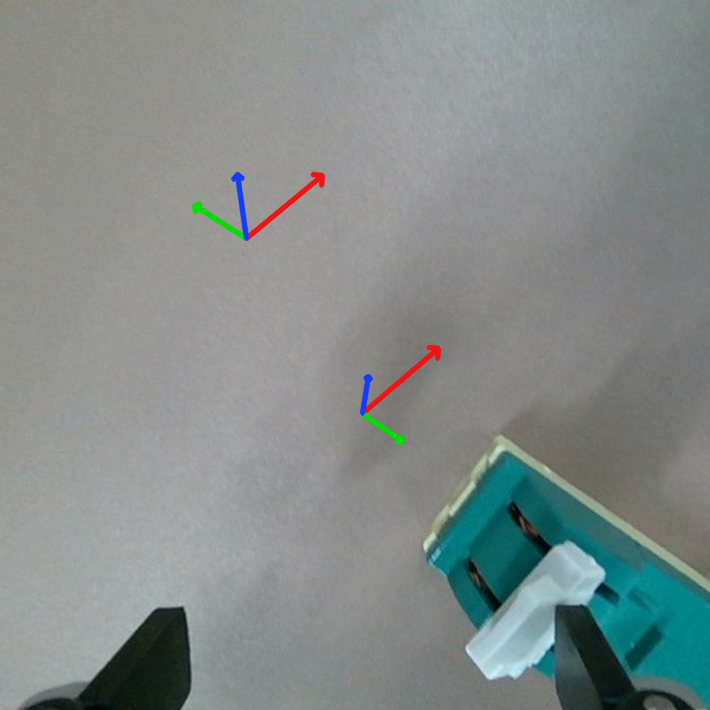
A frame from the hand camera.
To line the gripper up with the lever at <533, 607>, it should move 4 cm to the right and 0 cm up.
